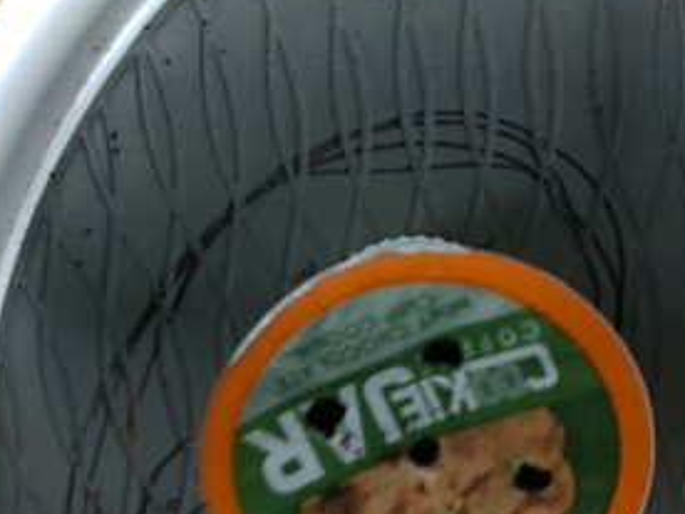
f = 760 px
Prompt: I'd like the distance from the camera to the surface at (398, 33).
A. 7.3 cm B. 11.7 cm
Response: B. 11.7 cm

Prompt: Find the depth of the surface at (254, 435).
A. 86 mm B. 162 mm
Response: A. 86 mm

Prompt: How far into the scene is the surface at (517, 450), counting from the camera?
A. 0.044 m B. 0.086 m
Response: B. 0.086 m

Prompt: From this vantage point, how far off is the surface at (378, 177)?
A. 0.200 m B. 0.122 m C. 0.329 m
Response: B. 0.122 m

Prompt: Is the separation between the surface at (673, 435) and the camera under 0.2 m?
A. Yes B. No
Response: A. Yes

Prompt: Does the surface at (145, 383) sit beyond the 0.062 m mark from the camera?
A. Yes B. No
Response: A. Yes

